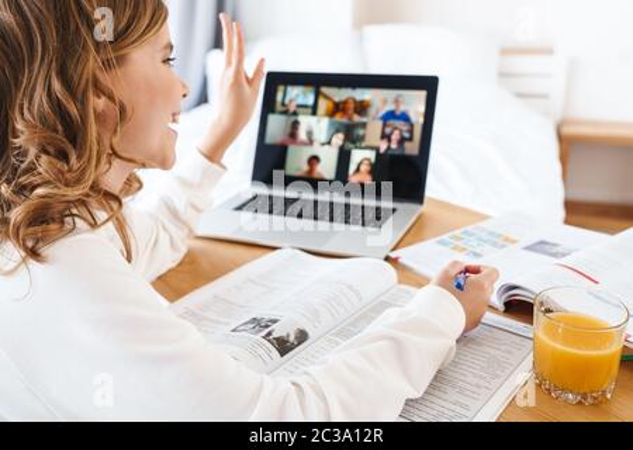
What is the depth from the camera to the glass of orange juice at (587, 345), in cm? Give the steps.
Opposite edges: (581, 286), (581, 403)
Actual size across the view: about 11.0 cm
Size in pixels = 403 - 286 = 117 px
Focal length: about 580 px
Distance = focal length * actual size / size in pixels = 580 * 11.0 / 117 = 54.5 cm
